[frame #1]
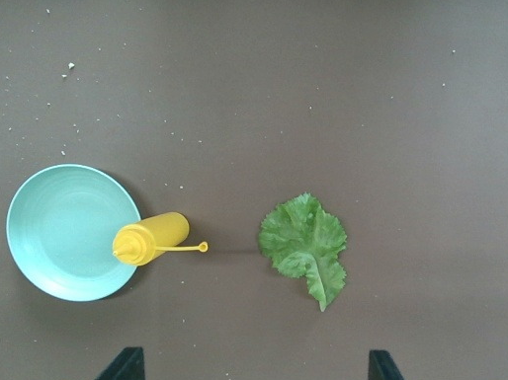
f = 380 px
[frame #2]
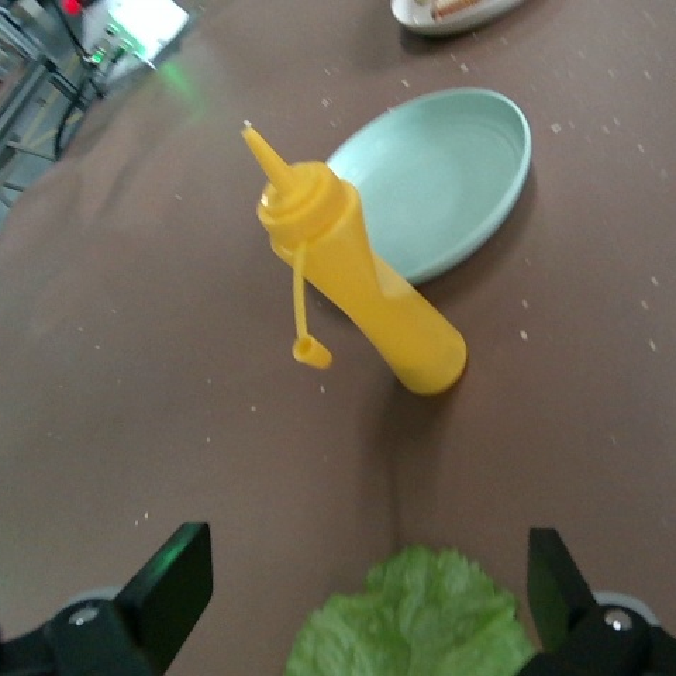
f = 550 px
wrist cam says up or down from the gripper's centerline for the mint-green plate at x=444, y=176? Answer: Up
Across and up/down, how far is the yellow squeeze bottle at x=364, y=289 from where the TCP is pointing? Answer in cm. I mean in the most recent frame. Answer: 1.1 cm left, then 7.2 cm up
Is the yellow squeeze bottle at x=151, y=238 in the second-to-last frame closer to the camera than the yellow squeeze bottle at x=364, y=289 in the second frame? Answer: No
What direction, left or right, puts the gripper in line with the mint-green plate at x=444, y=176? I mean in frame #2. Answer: Right
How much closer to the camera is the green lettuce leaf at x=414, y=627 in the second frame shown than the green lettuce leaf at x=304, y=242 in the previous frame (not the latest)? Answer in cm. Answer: 29.6 cm
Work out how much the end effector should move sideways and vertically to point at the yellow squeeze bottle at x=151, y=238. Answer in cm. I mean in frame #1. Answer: 13.1 cm left, then 1.1 cm up
